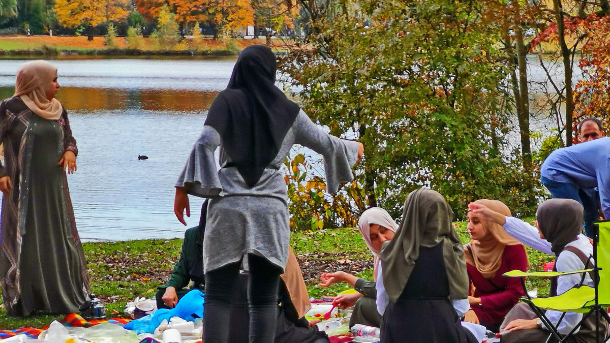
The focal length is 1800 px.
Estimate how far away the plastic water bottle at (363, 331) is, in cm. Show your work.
Opposite edges: (350, 329), (380, 331)
Physical span: about 23.2 cm
Apparent span = sqrt((380 - 350)^2 + (331 - 329)^2) = 30 px
Distance from the camera = focal length * physical span / apparent span = 1800 * 23.2 / 30 = 1392.0 cm
